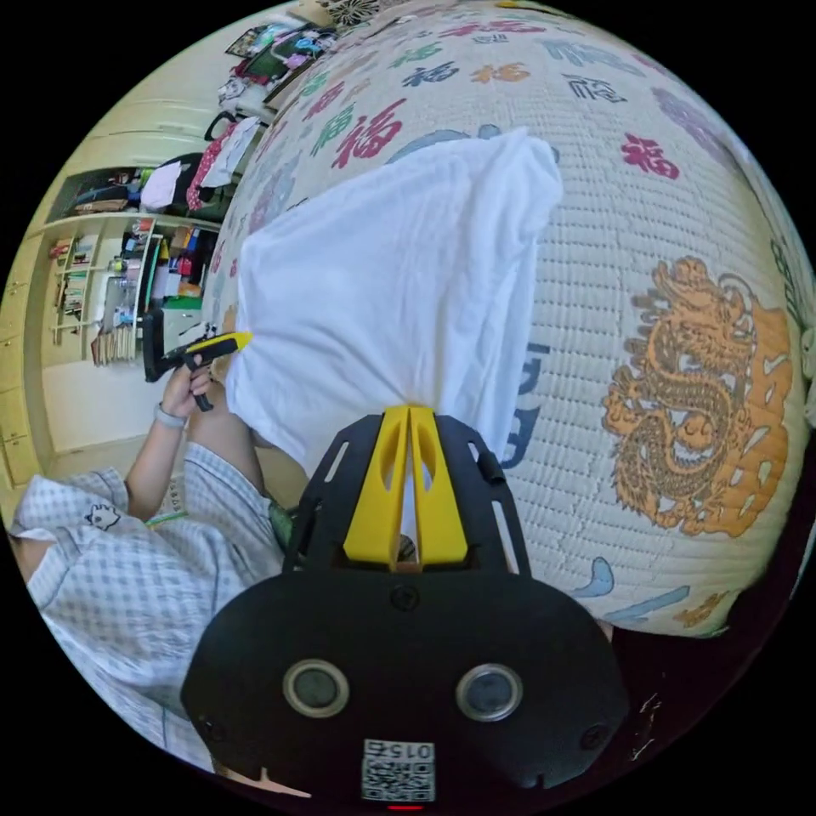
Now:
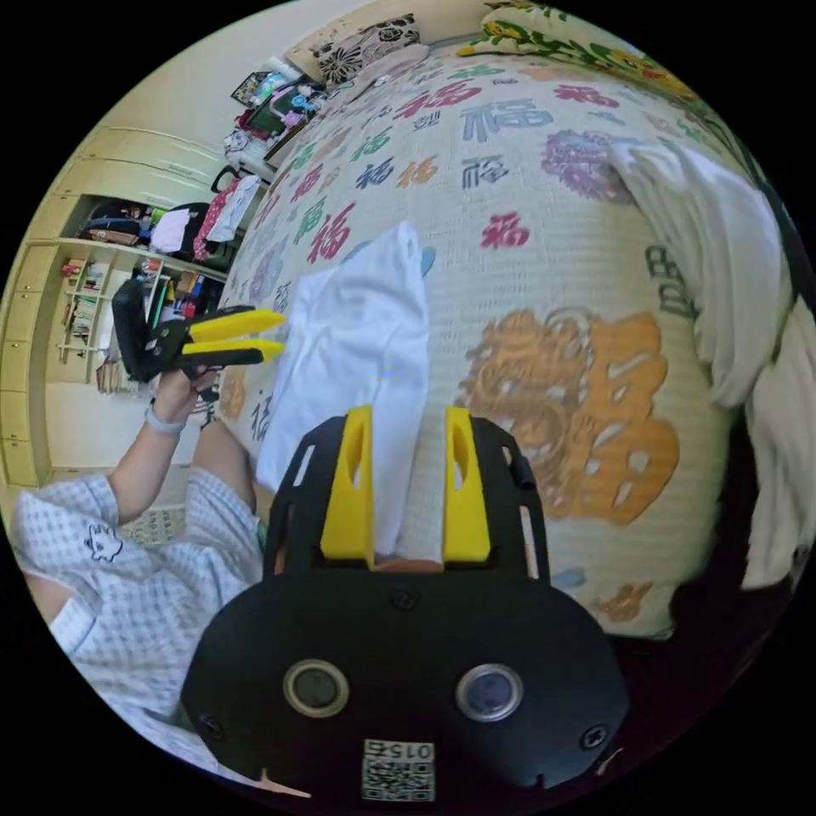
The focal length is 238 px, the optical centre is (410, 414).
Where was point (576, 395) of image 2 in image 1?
[743, 387]
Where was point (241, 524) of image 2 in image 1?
[250, 509]
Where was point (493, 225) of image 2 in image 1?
[632, 145]
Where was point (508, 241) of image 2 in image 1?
[658, 169]
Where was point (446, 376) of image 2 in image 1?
[602, 327]
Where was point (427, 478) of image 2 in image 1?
[555, 482]
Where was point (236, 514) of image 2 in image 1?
[243, 497]
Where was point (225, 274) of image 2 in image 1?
[223, 224]
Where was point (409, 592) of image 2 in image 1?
on the gripper
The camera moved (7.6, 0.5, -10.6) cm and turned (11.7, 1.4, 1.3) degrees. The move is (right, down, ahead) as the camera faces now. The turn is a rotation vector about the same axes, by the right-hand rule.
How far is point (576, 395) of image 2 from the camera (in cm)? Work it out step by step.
Match in image 1: (743, 387)
Lens distortion: too large to triangulate
Depth ≈ 16.4 cm
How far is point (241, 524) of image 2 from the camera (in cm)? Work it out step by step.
Match in image 1: (250, 509)
Lens distortion: too large to triangulate
Depth ≈ 41.0 cm
